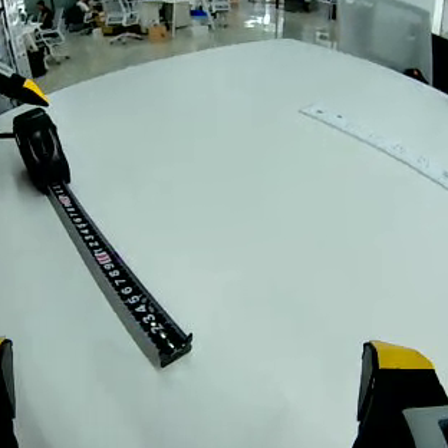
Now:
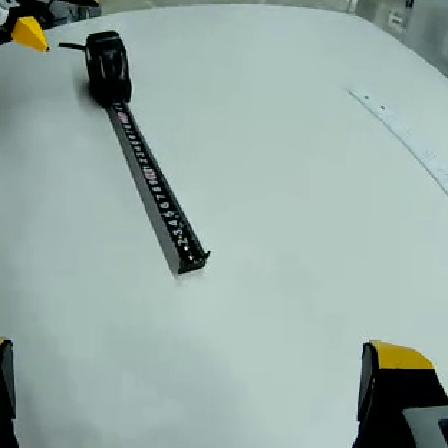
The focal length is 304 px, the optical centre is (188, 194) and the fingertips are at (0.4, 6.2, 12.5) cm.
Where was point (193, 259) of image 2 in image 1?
[174, 346]
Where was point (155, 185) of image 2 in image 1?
[112, 269]
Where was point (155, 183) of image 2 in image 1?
[112, 266]
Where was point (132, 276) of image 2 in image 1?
[107, 378]
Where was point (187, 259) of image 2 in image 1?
[167, 348]
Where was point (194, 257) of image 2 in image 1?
[175, 344]
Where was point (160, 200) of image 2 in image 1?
[120, 285]
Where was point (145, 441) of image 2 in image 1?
out of view
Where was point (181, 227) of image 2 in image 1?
[152, 312]
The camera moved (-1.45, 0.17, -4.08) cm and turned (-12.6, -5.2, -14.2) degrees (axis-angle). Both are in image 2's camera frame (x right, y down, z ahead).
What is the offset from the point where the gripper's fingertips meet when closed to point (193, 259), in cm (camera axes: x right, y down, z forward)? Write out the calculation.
In image 1: (174, 346)
Lens distortion: too large to triangulate
Depth ≈ 23.6 cm
Right of the camera = (x - centre x) · depth / focal length = (193 - 188) · 23.6 / 304 = 0.4 cm
Down from the camera = (y - centre y) · depth / focal length = (259 - 194) · 23.6 / 304 = 5.0 cm
From the fingertips = (right, down, depth) - fingertips = (0.4, 5.0, 23.6) - (0.4, 6.2, 12.5) = (0.0, -1.2, 11.1) cm
Is that point where the fingertips would close? no
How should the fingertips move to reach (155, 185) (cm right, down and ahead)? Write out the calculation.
In image 1: (112, 269)
Lens distortion: too large to triangulate
Depth ≈ 28.0 cm
Right of the camera = (x - centre x) · depth / focal length = (155 - 188) · 28.0 / 304 = -3.0 cm
Down from the camera = (y - centre y) · depth / focal length = (185 - 194) · 28.0 / 304 = -0.8 cm
From the fingertips = (right, down, depth) - fingertips = (-3.0, -0.8, 28.0) - (0.4, 6.2, 12.5) = (-3.4, -7.0, 15.5) cm
Is that point where the fingertips would close? no
